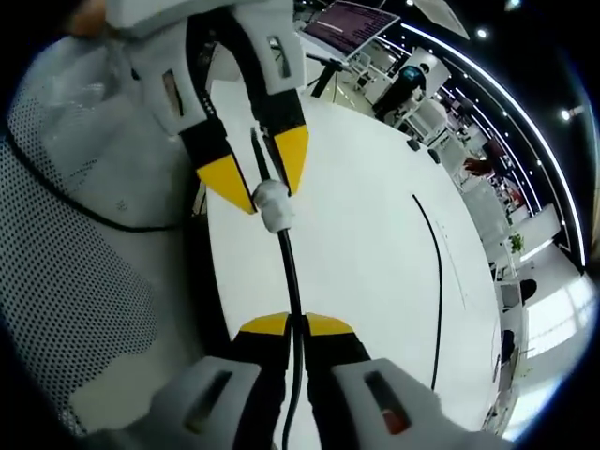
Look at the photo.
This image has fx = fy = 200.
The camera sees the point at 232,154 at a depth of 9.3 centimetres.
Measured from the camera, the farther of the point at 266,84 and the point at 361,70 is the point at 361,70.
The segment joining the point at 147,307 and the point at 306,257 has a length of 19.5 centimetres.
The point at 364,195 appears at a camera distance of 36.2 centimetres.
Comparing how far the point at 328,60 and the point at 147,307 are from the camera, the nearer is the point at 147,307.
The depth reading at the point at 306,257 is 24.7 centimetres.
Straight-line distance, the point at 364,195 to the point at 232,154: 31.2 centimetres.
